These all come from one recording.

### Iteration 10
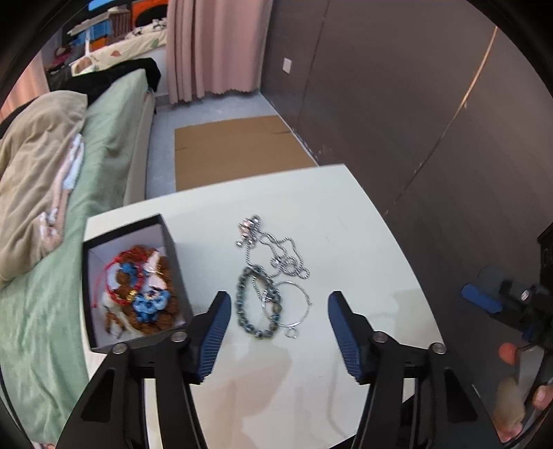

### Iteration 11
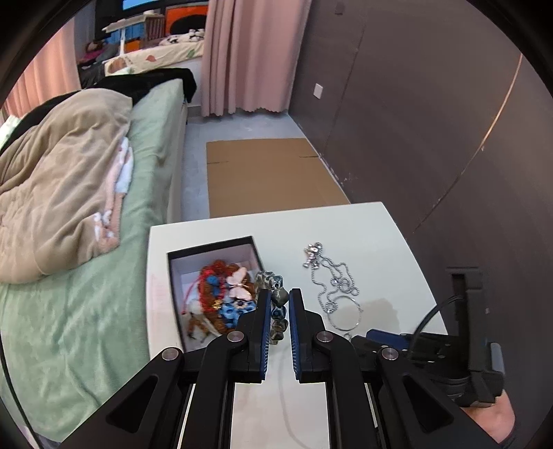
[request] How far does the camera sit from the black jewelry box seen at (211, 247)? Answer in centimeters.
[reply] 23.7 centimetres
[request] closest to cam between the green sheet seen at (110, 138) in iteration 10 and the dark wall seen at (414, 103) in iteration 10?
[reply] the green sheet
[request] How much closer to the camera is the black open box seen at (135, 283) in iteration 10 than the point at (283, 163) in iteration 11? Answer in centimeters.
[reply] 96.9 centimetres
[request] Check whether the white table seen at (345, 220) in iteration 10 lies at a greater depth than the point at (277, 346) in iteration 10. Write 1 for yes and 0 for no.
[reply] 1
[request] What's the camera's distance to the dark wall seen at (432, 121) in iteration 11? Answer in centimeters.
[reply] 48.4 centimetres
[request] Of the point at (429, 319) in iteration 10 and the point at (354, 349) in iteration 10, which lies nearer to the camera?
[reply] the point at (354, 349) in iteration 10
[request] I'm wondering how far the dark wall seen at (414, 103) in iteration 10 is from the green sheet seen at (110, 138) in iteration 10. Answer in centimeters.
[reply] 83.9 centimetres
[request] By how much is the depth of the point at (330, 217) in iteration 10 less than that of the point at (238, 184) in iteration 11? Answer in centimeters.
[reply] 72.3 centimetres
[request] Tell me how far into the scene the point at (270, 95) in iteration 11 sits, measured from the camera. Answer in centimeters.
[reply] 133.4 centimetres
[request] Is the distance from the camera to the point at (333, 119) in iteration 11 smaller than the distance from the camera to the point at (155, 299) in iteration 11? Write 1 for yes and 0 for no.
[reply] 0
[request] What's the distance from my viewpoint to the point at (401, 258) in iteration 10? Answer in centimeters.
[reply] 26.6 centimetres
